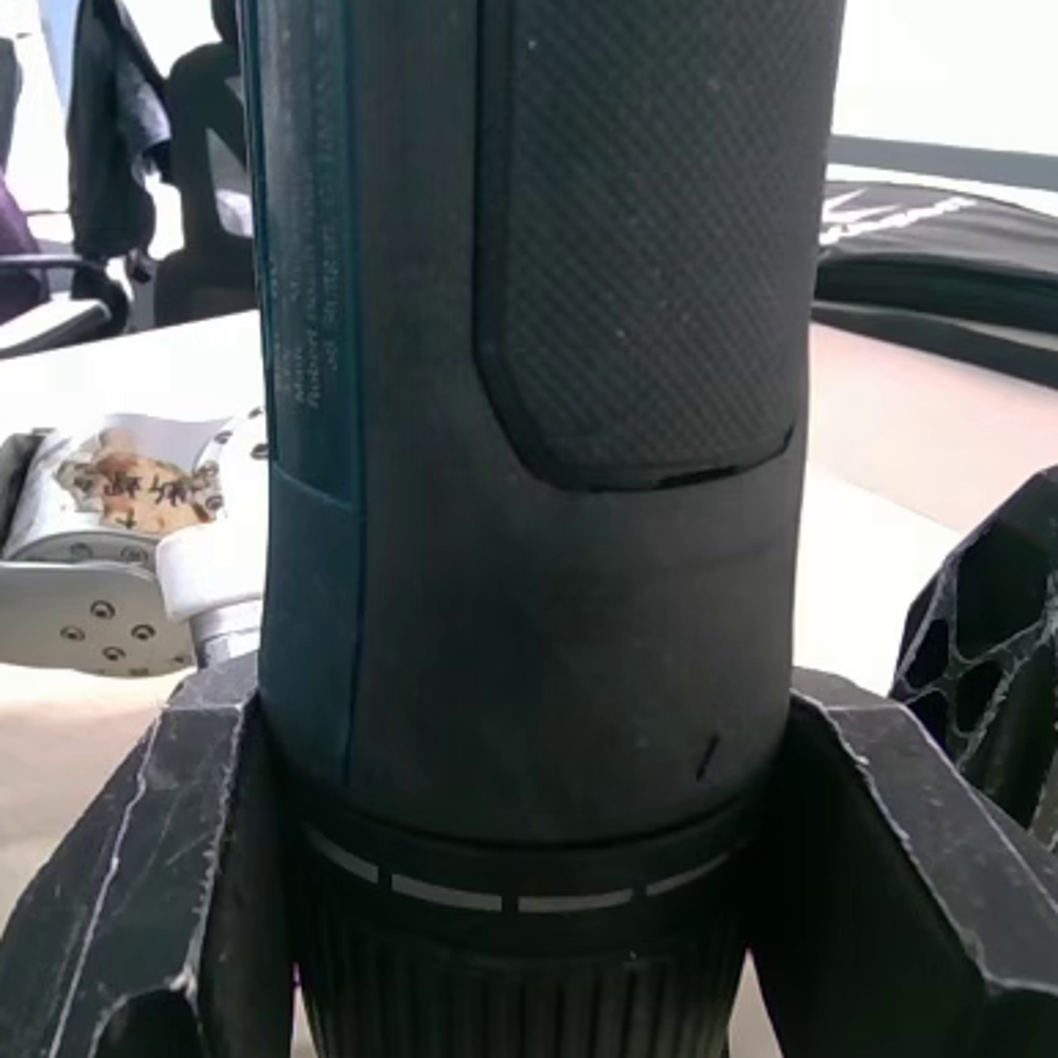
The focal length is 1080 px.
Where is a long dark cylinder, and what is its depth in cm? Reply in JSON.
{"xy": [538, 127], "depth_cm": 5.7}
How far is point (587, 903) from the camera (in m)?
0.07
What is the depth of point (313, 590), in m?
0.07
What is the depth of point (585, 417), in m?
0.06
